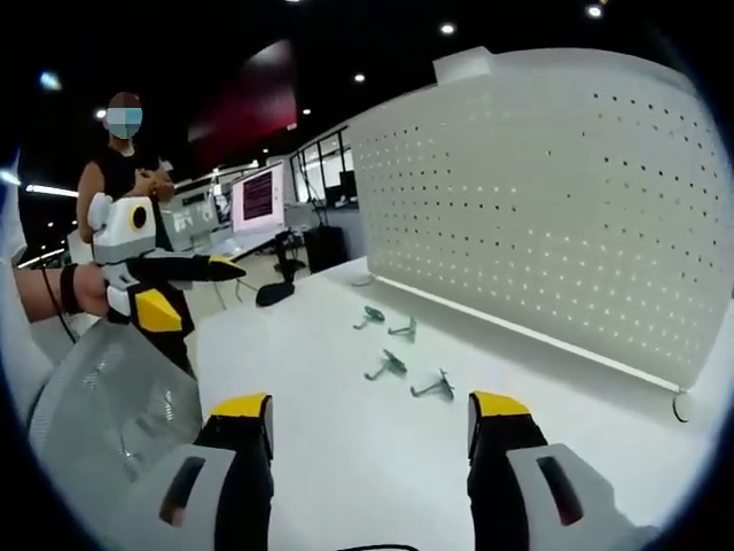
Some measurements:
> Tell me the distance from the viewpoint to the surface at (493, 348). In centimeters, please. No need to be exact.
30 centimeters
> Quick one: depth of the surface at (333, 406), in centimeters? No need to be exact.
25 centimeters
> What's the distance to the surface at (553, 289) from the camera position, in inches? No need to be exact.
10 inches
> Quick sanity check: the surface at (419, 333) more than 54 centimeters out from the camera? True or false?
false
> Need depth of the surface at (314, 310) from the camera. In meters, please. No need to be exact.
0.47 meters
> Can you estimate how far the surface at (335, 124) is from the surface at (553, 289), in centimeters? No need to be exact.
558 centimeters
